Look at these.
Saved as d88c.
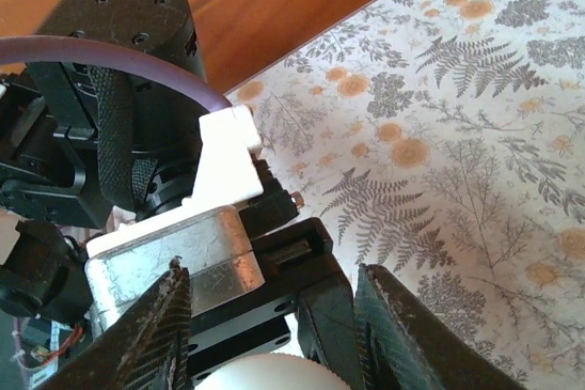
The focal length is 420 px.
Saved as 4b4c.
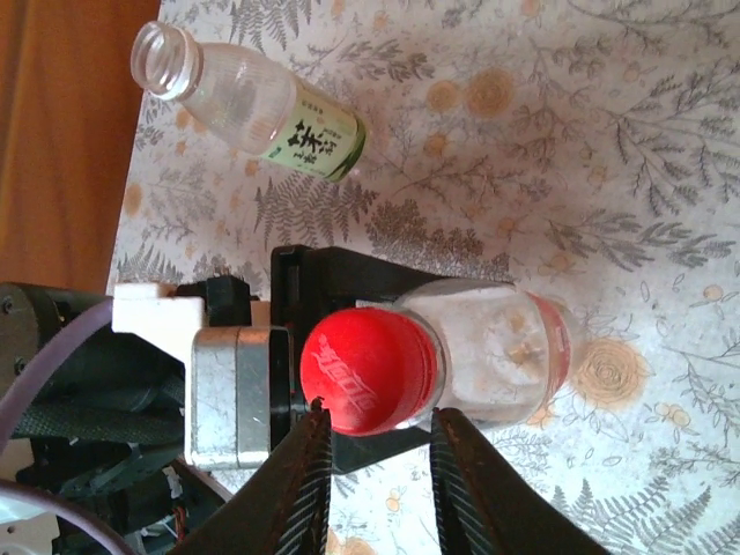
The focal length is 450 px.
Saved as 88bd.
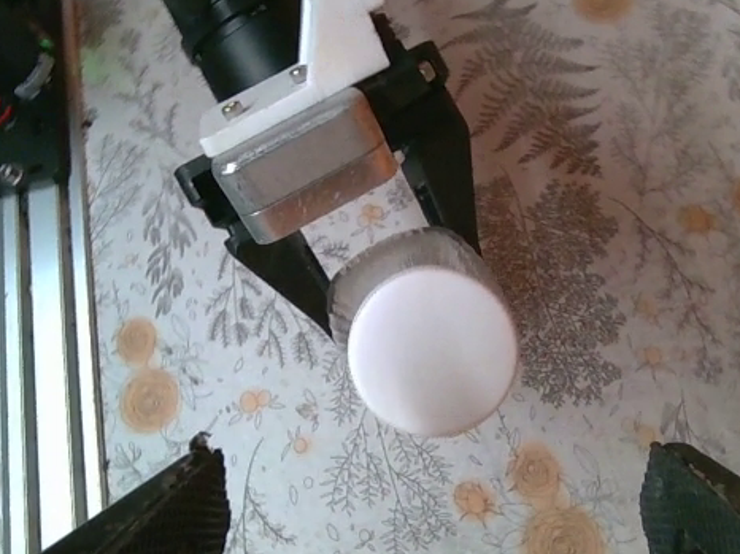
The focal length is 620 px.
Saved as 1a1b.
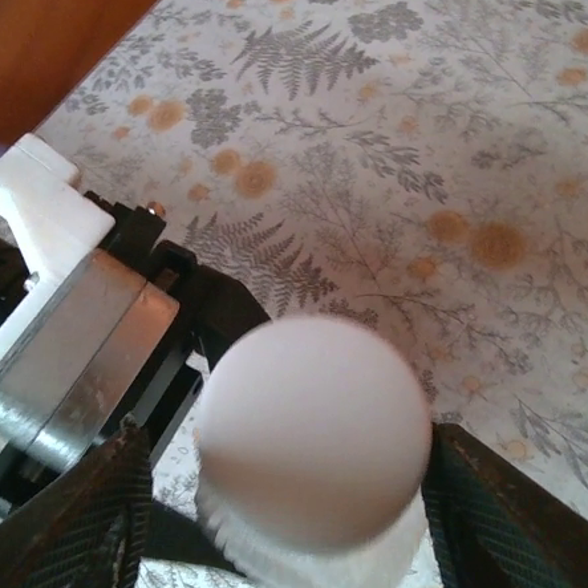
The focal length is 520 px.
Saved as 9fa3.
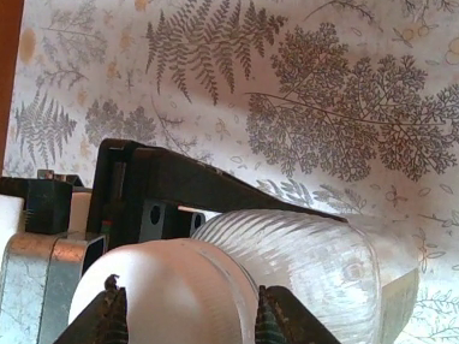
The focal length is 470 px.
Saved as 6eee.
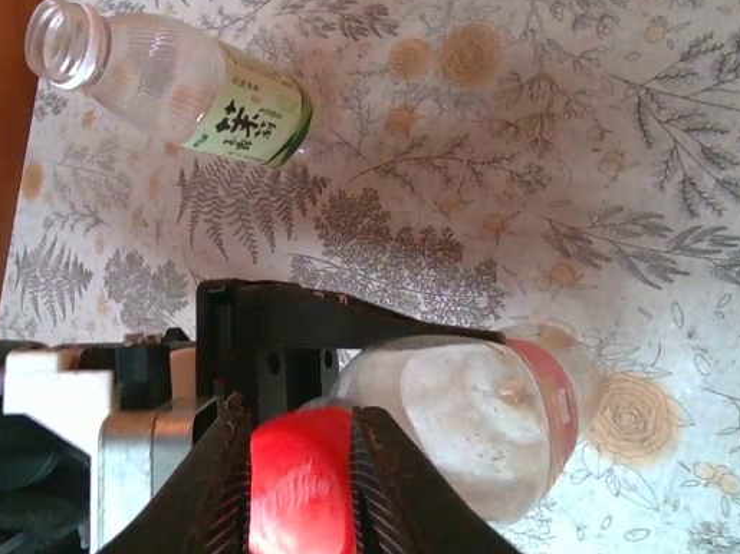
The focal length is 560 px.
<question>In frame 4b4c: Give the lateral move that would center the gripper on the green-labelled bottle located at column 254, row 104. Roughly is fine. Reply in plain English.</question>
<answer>Estimate: 8 cm to the left.</answer>
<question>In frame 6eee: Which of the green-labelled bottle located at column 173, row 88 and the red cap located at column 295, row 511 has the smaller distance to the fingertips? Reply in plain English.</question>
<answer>Closer one's the red cap.</answer>
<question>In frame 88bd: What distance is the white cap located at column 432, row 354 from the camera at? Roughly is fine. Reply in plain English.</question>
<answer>Somewhere near 14 cm.</answer>
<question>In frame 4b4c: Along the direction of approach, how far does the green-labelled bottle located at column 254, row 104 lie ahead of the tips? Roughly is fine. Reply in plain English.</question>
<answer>23 cm along the approach axis.</answer>
